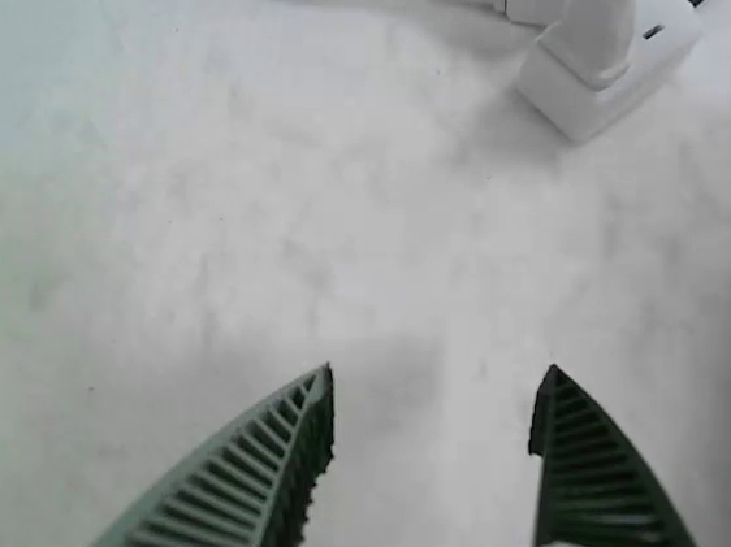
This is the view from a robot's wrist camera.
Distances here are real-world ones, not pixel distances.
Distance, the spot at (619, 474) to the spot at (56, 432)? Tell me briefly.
Around 0.143 meters.
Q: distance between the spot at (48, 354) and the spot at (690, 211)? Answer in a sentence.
I'd say 0.189 meters.
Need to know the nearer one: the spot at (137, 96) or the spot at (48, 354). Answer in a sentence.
It looks like the spot at (48, 354) is nearer.
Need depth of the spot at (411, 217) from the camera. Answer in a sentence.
It's 0.176 meters away.
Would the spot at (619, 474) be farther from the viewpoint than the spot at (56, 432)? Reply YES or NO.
NO
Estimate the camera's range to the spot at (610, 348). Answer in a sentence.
The camera is 0.158 meters from the spot at (610, 348).
